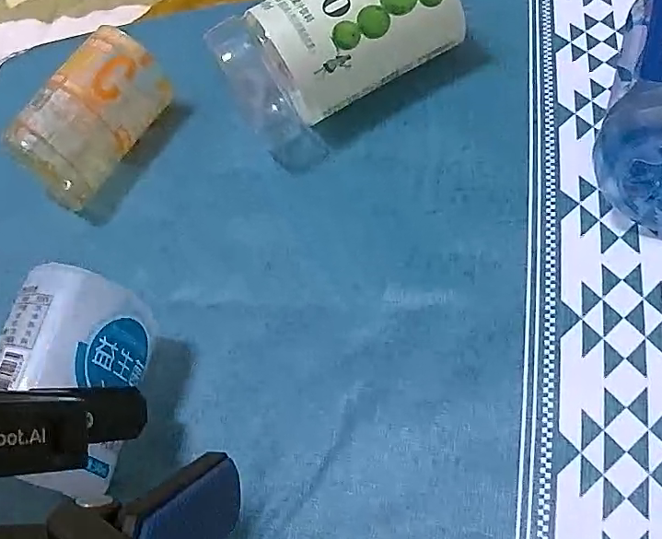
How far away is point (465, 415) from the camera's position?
0.229 meters

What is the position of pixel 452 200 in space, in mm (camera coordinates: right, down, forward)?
(49, -28, 277)

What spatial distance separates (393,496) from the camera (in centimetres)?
22.3

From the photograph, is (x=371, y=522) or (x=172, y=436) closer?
(x=371, y=522)

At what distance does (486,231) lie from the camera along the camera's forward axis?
265 mm

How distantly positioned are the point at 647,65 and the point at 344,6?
12.9 centimetres

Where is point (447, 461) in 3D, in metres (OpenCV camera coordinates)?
(0.038, 0.064, 0.223)

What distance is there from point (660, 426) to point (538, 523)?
5.2 centimetres

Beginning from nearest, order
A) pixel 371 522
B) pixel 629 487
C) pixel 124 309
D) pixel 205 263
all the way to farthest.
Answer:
1. pixel 629 487
2. pixel 371 522
3. pixel 124 309
4. pixel 205 263

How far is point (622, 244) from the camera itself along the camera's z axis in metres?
0.243

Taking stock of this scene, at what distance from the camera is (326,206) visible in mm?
296

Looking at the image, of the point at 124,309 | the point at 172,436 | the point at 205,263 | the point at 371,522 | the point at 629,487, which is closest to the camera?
the point at 629,487

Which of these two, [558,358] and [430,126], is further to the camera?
[430,126]

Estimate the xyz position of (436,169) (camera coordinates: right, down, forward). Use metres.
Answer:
(0.044, -0.043, 0.288)

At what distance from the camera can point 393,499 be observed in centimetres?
22.2

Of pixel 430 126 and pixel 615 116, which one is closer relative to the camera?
pixel 615 116

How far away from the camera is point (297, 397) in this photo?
0.254 meters

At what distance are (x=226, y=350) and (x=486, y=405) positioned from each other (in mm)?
107

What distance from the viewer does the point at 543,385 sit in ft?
0.739

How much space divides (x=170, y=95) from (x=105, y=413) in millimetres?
208

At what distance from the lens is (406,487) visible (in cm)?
22.2

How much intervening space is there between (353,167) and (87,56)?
15.0 cm

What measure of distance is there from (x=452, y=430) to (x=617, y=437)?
2.21 inches
